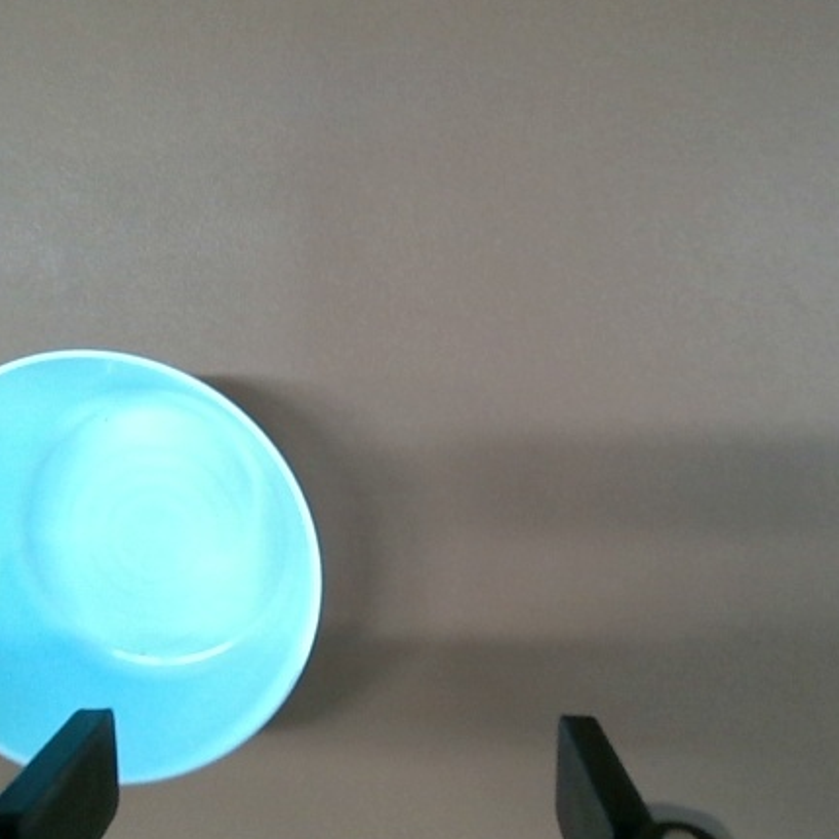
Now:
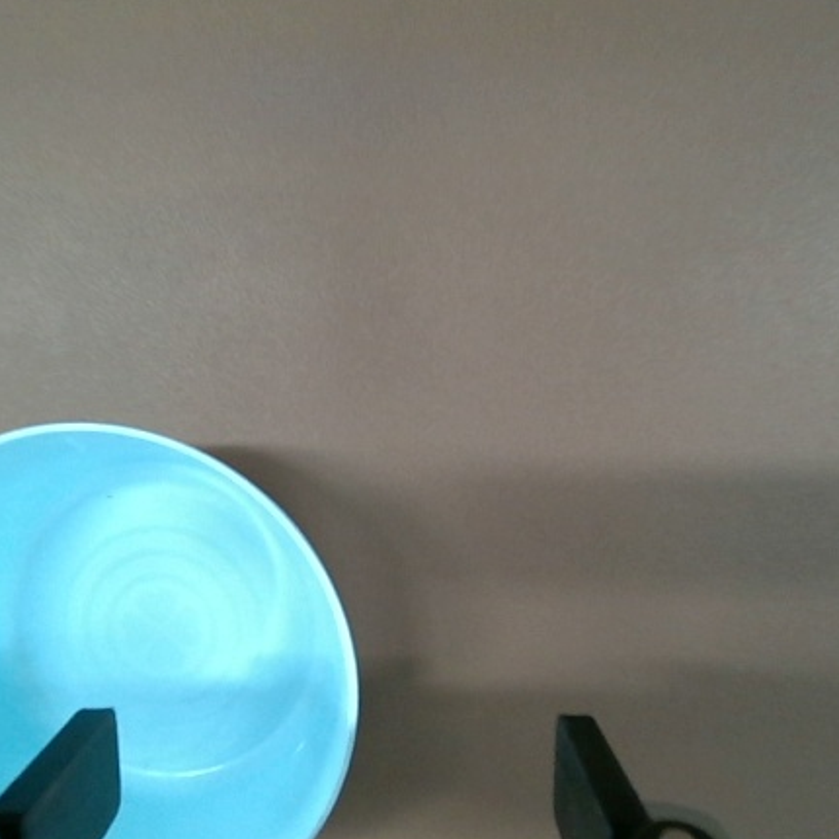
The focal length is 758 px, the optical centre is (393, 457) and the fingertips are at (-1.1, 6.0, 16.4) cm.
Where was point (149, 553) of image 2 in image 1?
[142, 469]
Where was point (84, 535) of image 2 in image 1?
[84, 454]
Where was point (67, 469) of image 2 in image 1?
[67, 392]
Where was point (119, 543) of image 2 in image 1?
[116, 461]
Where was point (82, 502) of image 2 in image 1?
[82, 423]
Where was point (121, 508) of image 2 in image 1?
[117, 428]
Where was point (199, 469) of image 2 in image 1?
[187, 394]
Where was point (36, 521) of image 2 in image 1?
[41, 442]
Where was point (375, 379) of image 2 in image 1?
[340, 317]
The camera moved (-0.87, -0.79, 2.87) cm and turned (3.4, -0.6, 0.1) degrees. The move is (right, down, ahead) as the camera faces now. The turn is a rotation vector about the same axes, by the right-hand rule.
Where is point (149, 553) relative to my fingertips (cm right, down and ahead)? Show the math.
Same point in image 1: (142, 469)
Lens distortion: small
With the camera's turn undone = (142, 469) rotated by (-3.4, 0.6, -0.1) degrees = (150, 514)
Shift in y = 514 - 553 = -39 px
Pixels from centre = 514 - 457 = 57 px
Depth = (focal length * move down - pixels from centre * move ahead) / shift = (758 * (-0.79) - 57 * 2.87) / (-39) = (-598.82 - 163.59) / (-39) = -762.41 / (-39) = 19.5 cm
Right of the camera = (x - centre x) * depth / focal length = (149 - 393) * 19.5 / 758 = -6.3 cm
Down from the camera = (y - centre y) * depth / focal length = (553 - 457) * 19.5 / 758 = 2.5 cm
From the fingertips = (right, down, depth) - fingertips = (-6.3, 2.5, 19.5) - (-1.1, 6.0, 16.4) = (-5.2, -3.5, 3.1) cm
Between the fingers? no
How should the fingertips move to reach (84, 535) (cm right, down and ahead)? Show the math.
Same point in image 1: (84, 454)
Lens distortion: small
With the camera's turn undone = (84, 454) rotated by (-3.4, 0.6, -0.1) degrees = (93, 499)
Shift in y = 499 - 535 = -36 px
Pixels from centre = 499 - 457 = 42 px
Depth = (focal length * move down - pixels from centre * move ahead) / shift = (758 * (-0.79) - 42 * 2.87) / (-36) = (-598.82 - 120.54) / (-36) = -719.36 / (-36) = 20.0 cm
Right of the camera = (x - centre x) * depth / focal length = (84 - 393) * 20.0 / 758 = -8.2 cm
Down from the camera = (y - centre y) * depth / focal length = (535 - 457) * 20.0 / 758 = 2.1 cm
From the fingertips = (right, down, depth) - fingertips = (-8.2, 2.1, 20.0) - (-1.1, 6.0, 16.4) = (-7.1, -3.9, 3.6) cm
Between the fingers? no
